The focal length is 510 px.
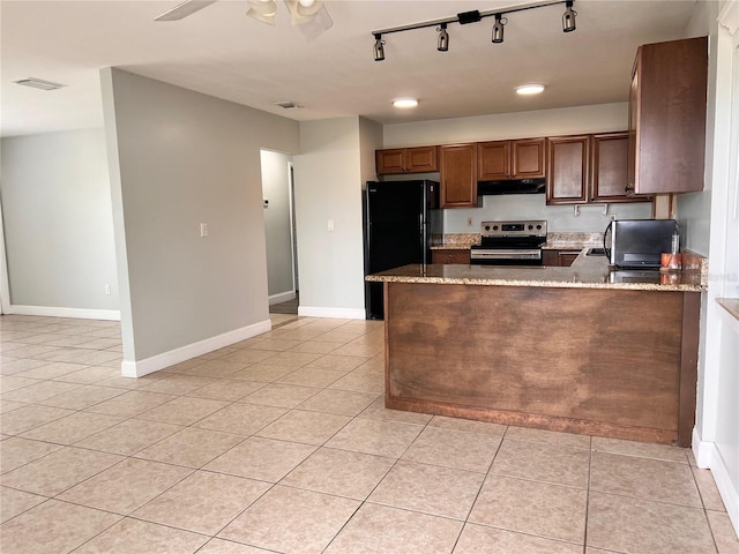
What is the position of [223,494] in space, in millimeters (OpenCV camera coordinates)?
(-664, 989, 2299)

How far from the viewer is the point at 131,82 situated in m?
3.96

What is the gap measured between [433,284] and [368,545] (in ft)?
5.16

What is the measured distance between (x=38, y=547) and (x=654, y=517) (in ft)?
7.93

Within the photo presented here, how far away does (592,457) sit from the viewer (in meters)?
2.55

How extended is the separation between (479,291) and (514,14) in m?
1.65

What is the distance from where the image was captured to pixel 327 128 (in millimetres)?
6039

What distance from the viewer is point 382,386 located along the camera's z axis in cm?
371

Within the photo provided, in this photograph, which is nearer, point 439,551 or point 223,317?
point 439,551

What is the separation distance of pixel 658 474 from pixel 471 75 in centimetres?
328

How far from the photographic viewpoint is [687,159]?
2535 mm

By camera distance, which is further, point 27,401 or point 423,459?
point 27,401

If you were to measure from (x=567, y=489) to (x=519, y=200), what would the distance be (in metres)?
4.35

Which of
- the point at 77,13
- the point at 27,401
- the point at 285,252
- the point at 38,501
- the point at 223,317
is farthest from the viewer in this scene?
the point at 285,252

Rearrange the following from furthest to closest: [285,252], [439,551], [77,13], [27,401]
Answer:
[285,252]
[27,401]
[77,13]
[439,551]

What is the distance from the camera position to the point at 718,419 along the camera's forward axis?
230 centimetres

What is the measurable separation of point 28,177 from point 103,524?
6.27m

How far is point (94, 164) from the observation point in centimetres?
635

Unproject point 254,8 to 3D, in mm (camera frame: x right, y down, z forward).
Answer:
(-475, -1110, 2092)

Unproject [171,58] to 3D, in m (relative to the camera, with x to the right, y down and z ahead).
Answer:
(-1.41, -1.56, 3.61)

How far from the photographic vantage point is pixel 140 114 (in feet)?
13.3

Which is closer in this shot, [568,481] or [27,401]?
[568,481]

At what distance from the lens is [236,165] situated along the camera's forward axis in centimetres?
512
